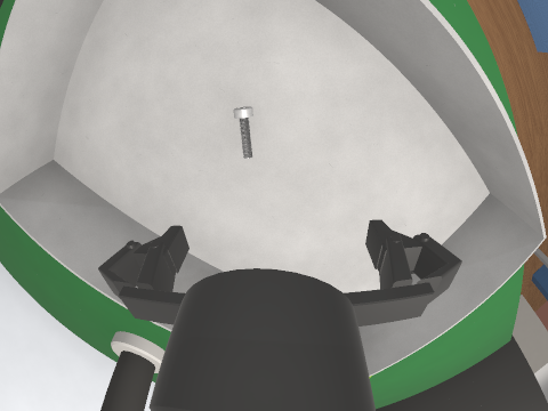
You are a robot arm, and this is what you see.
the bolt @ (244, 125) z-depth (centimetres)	11.4
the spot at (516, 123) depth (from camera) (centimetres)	77.2
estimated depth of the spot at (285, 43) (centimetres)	9.9
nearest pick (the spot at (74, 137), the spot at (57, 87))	spot at (57, 87)
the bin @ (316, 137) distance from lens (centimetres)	12.2
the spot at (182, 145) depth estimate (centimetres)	12.6
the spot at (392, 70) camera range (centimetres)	10.0
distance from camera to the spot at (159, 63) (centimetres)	10.3
